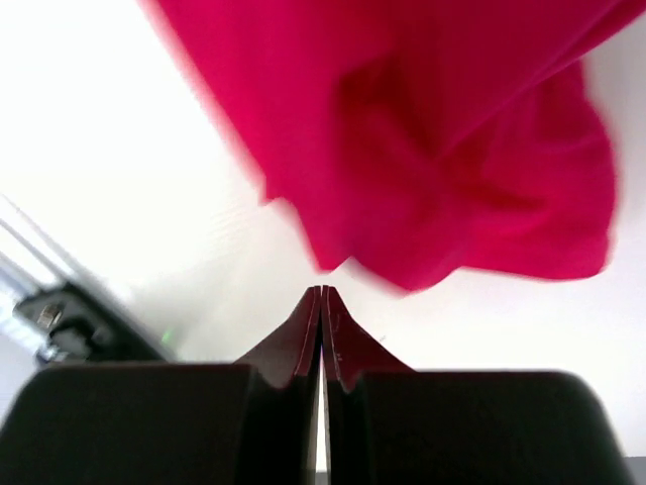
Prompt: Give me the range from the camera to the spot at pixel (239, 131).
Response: Approx. 0.183 meters.

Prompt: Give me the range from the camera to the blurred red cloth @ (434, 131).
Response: Approx. 0.165 meters.

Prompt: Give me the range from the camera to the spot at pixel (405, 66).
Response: Approx. 0.154 meters.

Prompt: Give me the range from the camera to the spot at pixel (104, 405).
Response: Approx. 0.031 meters.

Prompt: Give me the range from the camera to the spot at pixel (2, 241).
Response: Approx. 0.271 meters.

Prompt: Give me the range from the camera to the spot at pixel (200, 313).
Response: Approx. 0.295 meters.

